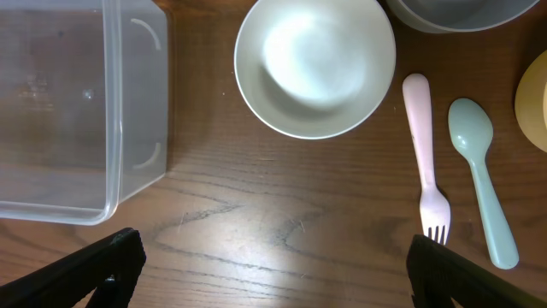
[INFO] shift to point the gripper at the white bowl located at (314, 56): Right by 3.7cm; up by 4.6cm.
[INFO] gripper translation to the container located at (84, 46): Left by 18.6cm; up by 5.4cm; forward by 21.7cm.
[INFO] the pale green spoon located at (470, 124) distance from fingertips: 22.8cm.
[INFO] the pink fork distance along gripper axis: 13.7cm.
